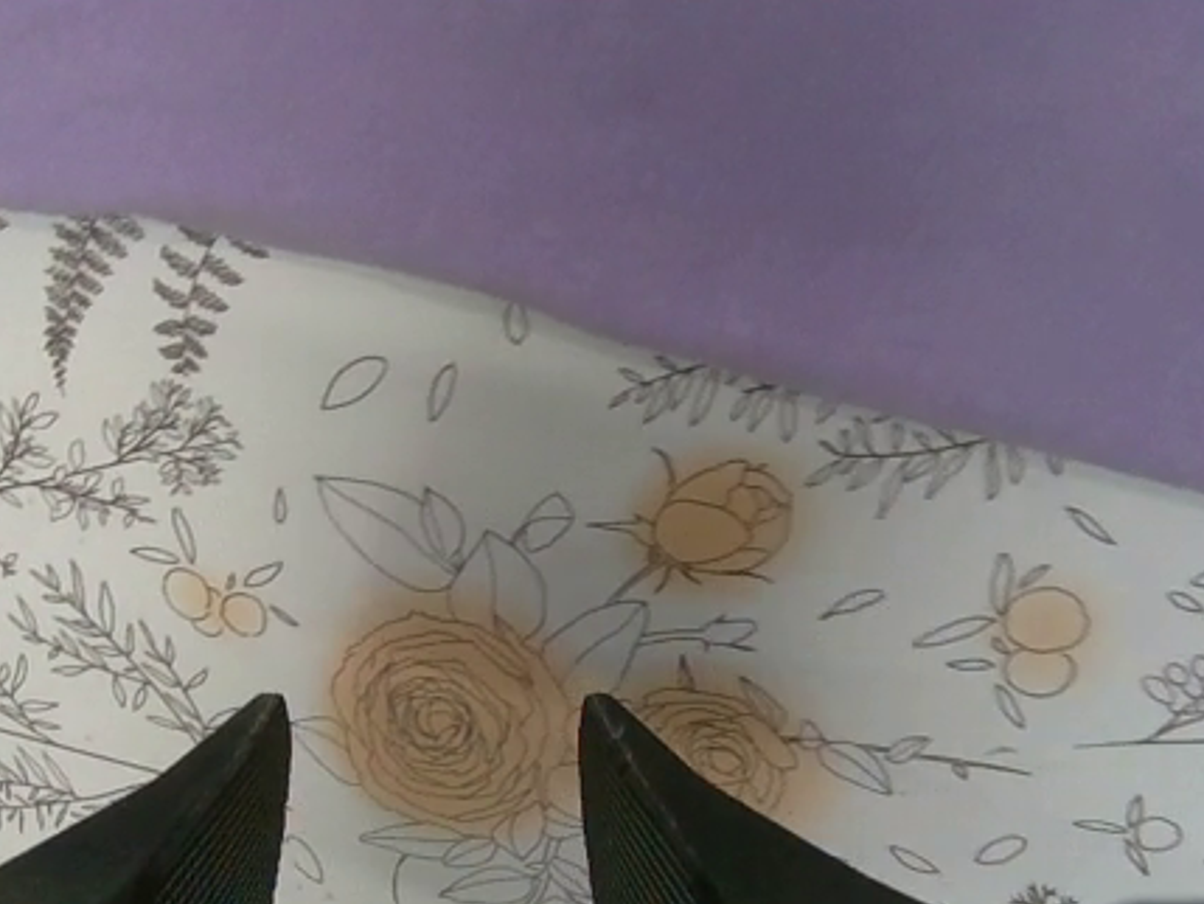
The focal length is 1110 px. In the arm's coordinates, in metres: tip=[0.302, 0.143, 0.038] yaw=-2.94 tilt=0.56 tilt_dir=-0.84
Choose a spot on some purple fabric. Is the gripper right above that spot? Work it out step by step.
Purple fabric: at (980, 158)
Going straight down, the gripper lands at: (484, 637)
Offset right in the picture ≈ 0.058 m
Offset up in the picture ≈ 0.071 m
Picture right, in the arm's axes = (cos(yaw), sin(yaw)) = (cos(-2.94), sin(-2.94)) = (-0.980, -0.200)
Picture up, in the arm's axes = (-sin(yaw), cos(yaw)) = (0.200, -0.980)
Move = offset right * picture right + offset up * picture up = 0.058 * (-0.980, -0.200) + 0.071 * (0.200, -0.980) = (-0.043, -0.081) m
New position = tip + move = (0.302, 0.143) + (-0.043, -0.081) = (0.259, 0.062) m
Distance to move = sqrt((-0.043)^2 + (-0.081)^2) = 0.092 m
Lined up (within 0.02 m)? 0.092 >= 0.02, so no
